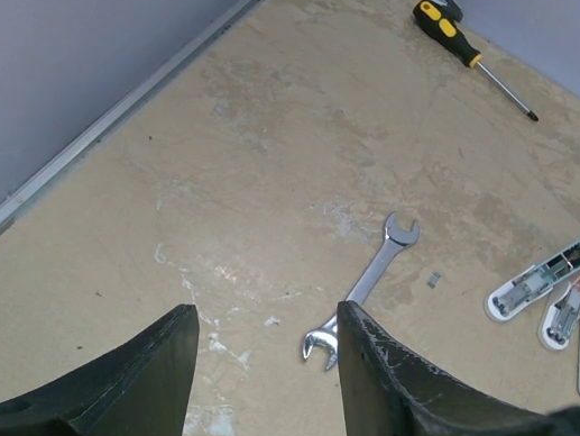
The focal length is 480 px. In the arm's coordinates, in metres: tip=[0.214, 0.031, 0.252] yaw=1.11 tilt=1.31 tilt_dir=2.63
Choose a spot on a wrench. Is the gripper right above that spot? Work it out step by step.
Wrench: at (399, 237)
Where the gripper would land: (217, 409)
Offset right in the image ≈ 0.157 m
Offset up in the image ≈ 0.155 m
Image right, in the arm's axes = (cos(yaw), sin(yaw)) = (cos(1.11), sin(1.11)) = (0.445, 0.896)
Image up, in the arm's axes = (-sin(yaw), cos(yaw)) = (-0.896, 0.445)
Move = offset right × image right + offset up × image up = 0.157 × (0.445, 0.896) + 0.155 × (-0.896, 0.445) = (-0.069, 0.210) m
Target = tip + move = (0.214, 0.031) + (-0.069, 0.210) = (0.145, 0.241) m
Length of the move = √((-0.069)² + 0.210²) = 0.221 m
Lined up (within 0.02 m)? 0.221 ≥ 0.02, so no
